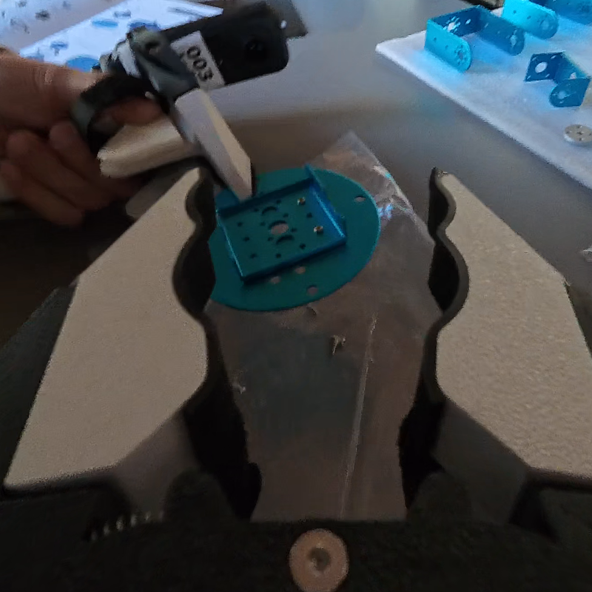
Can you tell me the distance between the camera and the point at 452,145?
32.3cm

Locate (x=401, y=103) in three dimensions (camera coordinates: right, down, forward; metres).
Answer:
(0.085, -0.153, 0.361)

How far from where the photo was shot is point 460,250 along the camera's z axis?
3.83 inches

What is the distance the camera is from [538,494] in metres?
0.06

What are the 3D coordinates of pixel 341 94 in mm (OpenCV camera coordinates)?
(39, -166, 377)

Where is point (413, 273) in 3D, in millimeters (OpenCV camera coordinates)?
(64, -13, 255)

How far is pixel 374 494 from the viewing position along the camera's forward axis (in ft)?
0.64

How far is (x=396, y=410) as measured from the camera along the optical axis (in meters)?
0.21

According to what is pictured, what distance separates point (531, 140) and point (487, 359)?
0.964 ft

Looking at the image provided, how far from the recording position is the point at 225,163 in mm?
210

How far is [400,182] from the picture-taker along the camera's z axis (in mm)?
303

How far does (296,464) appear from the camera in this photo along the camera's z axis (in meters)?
0.20

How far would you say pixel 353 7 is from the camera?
490mm
